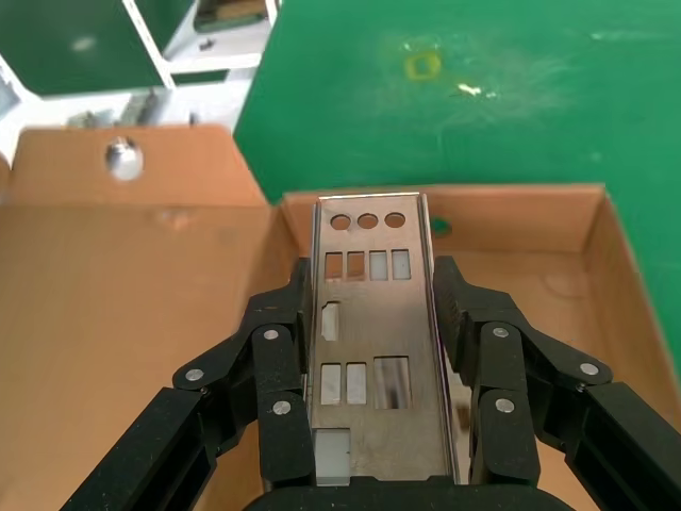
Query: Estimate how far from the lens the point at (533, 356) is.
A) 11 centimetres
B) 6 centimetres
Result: A
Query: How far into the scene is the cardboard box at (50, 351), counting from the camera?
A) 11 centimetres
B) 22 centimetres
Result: B
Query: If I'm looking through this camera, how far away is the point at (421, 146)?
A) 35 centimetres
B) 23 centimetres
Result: A
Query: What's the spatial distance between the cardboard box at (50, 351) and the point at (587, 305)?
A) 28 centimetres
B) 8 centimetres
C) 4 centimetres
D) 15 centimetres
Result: A
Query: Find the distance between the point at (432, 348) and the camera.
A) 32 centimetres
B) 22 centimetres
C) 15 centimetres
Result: C
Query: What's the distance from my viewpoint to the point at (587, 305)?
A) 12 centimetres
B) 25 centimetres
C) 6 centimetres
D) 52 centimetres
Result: B
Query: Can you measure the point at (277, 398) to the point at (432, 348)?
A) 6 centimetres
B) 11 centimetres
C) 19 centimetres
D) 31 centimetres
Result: A
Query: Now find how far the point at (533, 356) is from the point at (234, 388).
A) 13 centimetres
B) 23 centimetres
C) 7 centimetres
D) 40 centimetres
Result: C
